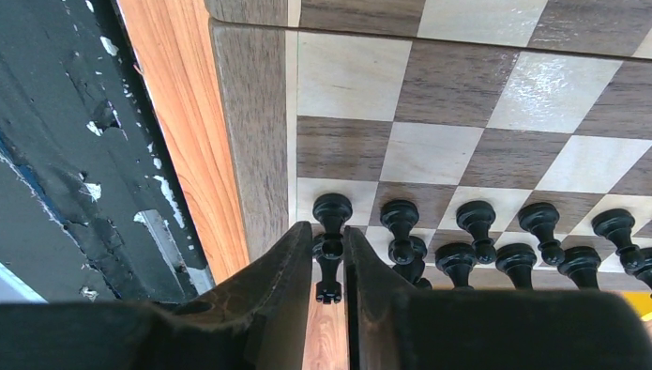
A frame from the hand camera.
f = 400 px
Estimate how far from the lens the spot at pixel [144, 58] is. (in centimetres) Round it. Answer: 14 cm
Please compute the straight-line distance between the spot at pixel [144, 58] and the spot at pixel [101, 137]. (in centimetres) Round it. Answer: 5 cm
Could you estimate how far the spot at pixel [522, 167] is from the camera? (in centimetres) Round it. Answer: 14 cm
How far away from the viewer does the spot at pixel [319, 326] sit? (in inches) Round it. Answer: 13 in
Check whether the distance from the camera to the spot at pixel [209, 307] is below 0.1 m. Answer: yes
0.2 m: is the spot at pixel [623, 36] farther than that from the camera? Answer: no
